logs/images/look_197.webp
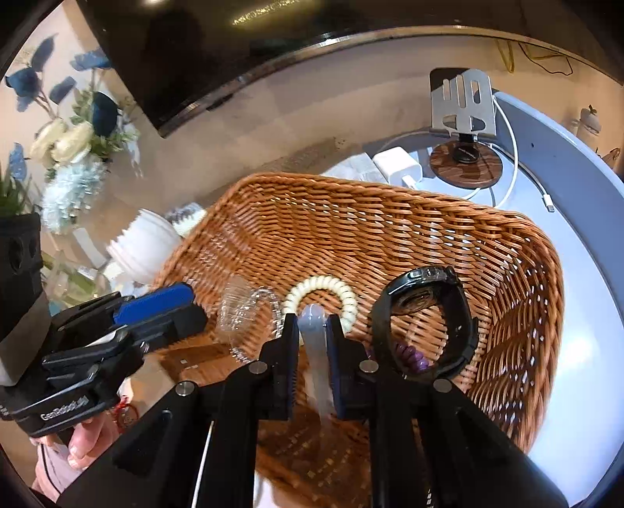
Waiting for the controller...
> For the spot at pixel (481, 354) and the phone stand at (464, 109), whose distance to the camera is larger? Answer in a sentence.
The phone stand at (464, 109) lies farther out.
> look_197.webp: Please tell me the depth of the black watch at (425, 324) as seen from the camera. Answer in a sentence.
It's about 14.7 centimetres away.
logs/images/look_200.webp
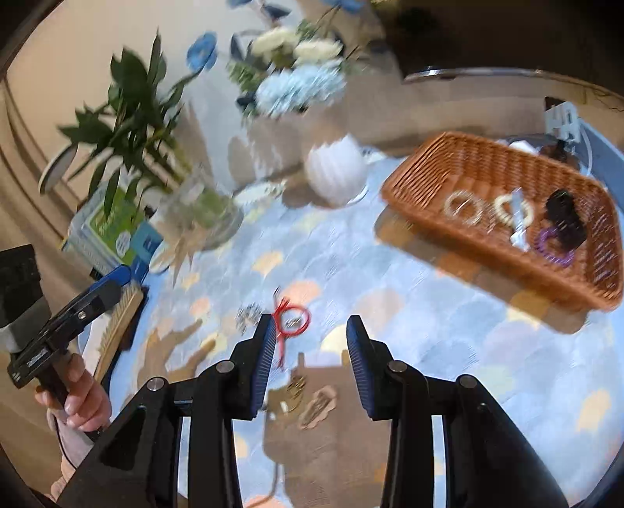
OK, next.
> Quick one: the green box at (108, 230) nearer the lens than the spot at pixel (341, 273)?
nope
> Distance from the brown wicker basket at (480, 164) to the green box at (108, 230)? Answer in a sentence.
My estimate is 82.9 centimetres.
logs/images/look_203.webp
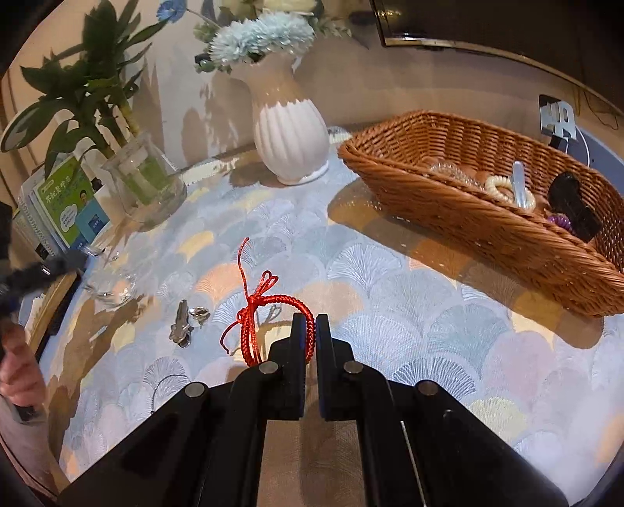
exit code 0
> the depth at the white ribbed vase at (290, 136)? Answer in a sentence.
The white ribbed vase at (290, 136) sits about 24.6 centimetres away.
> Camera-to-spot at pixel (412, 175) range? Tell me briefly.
13.4 centimetres, roughly.
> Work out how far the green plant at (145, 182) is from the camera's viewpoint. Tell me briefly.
Around 32.6 centimetres.
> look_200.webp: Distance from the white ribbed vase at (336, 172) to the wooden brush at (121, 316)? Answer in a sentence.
The distance is about 56.5 centimetres.
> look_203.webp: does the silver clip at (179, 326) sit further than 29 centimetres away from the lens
nope
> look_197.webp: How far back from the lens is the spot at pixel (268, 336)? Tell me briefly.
Approximately 17.9 centimetres.
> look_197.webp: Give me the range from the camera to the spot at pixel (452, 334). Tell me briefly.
Roughly 12.7 centimetres.
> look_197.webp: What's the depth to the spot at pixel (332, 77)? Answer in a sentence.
It's about 23.7 centimetres away.
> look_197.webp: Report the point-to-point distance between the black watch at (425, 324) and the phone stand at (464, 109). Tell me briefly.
20.6 centimetres
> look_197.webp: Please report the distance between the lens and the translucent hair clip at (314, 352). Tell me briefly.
About 11.9 centimetres.
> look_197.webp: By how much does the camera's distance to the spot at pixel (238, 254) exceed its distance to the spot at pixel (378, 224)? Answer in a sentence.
I'd say 7.0 centimetres.
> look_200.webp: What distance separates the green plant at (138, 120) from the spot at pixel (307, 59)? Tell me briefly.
Approximately 26.7 centimetres.
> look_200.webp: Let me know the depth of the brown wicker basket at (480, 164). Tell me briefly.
Roughly 26.0 centimetres.
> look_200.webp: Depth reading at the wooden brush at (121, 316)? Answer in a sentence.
It's roughly 43.1 centimetres from the lens.
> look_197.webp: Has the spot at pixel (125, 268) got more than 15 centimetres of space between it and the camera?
yep
